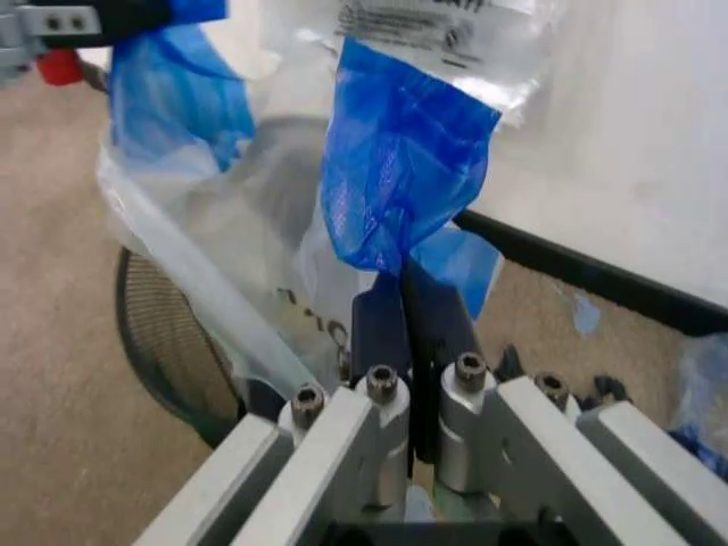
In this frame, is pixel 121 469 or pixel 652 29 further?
pixel 121 469

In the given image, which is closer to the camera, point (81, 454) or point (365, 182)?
point (365, 182)

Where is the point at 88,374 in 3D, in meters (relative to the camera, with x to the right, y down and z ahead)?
(-0.381, 0.104, 0.507)

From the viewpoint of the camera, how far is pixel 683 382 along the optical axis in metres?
0.479

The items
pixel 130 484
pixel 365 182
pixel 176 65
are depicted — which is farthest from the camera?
pixel 130 484

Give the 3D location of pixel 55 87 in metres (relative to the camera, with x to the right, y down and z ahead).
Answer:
(-0.729, -0.336, 0.864)

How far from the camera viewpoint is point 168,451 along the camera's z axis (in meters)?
0.459

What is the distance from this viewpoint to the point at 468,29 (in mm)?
422

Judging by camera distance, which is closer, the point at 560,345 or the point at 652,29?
the point at 652,29

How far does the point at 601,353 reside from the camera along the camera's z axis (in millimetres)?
534

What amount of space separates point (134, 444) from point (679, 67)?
27.94 inches

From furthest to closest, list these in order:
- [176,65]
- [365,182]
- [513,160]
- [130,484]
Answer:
1. [513,160]
2. [130,484]
3. [176,65]
4. [365,182]

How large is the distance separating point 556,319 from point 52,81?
1.141m

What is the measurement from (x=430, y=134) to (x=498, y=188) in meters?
0.498

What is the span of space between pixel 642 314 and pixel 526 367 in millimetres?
210

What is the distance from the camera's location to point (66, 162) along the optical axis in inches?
28.81

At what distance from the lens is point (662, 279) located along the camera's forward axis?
530mm

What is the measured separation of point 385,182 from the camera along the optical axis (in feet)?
0.335

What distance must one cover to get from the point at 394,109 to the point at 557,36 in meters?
0.382

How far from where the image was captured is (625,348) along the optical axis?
538 mm

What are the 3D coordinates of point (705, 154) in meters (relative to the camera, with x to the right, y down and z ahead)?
(0.398, -0.105, 0.422)

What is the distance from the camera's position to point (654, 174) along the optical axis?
0.457 metres

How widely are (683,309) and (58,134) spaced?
1.174 m
